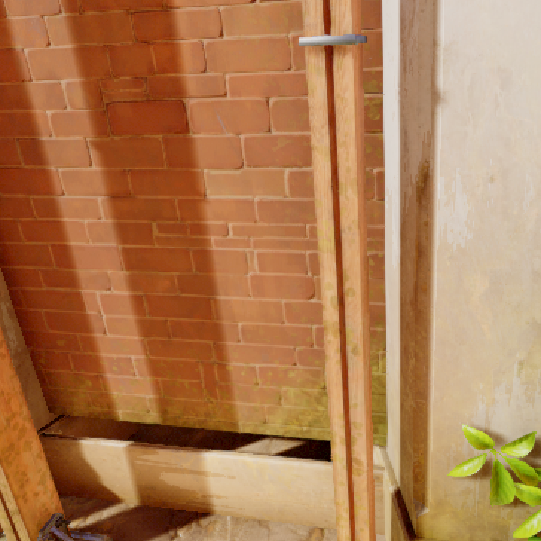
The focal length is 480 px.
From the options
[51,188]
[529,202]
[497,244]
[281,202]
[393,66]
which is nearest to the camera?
[529,202]

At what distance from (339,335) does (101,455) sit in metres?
1.77

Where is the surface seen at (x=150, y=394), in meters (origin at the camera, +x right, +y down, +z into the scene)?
(-0.56, 0.59, 2.55)

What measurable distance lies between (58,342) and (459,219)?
2.06 m

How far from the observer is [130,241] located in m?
2.17

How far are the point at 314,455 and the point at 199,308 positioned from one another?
1.25 m

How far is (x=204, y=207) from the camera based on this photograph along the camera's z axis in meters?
1.98

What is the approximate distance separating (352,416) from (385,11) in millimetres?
1319

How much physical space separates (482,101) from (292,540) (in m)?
2.20

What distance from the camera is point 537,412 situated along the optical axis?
4.94 ft

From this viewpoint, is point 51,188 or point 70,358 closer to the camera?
point 51,188

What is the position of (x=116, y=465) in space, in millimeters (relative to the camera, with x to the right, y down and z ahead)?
(-749, 972, 2694)

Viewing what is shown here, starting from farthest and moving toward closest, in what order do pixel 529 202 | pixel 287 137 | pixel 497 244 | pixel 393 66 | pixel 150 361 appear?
1. pixel 150 361
2. pixel 287 137
3. pixel 393 66
4. pixel 497 244
5. pixel 529 202

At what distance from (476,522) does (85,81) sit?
2237 mm

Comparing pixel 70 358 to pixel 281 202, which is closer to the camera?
pixel 281 202

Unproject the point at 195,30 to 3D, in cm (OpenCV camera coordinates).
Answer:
(-26, -86, 168)

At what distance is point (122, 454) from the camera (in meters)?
2.64

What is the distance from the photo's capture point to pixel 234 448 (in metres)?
3.03

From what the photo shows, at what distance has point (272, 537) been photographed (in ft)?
8.13

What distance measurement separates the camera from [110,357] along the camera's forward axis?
2.51m

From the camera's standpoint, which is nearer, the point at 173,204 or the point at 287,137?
the point at 287,137

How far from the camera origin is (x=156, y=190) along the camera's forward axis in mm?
2018

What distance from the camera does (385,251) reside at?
5.99ft
